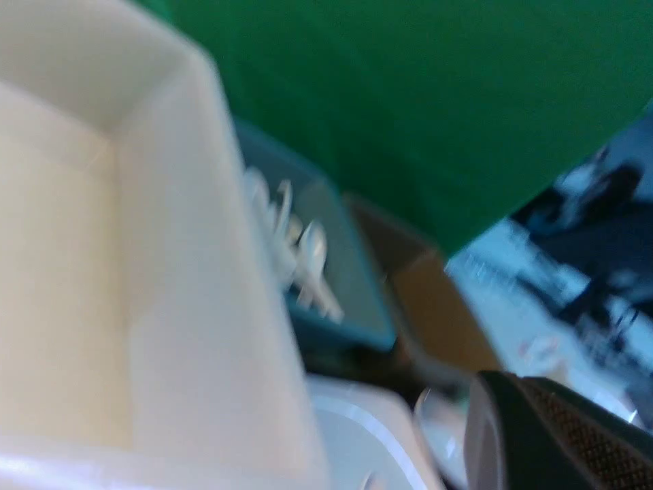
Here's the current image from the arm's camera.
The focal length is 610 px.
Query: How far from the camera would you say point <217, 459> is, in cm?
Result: Roughly 35 cm
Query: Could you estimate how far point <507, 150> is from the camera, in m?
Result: Roughly 0.83 m
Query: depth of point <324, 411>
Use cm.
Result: Roughly 61 cm
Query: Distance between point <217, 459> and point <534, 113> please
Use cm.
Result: Roughly 62 cm
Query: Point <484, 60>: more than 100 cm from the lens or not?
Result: No
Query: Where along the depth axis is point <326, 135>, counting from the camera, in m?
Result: Roughly 0.76 m
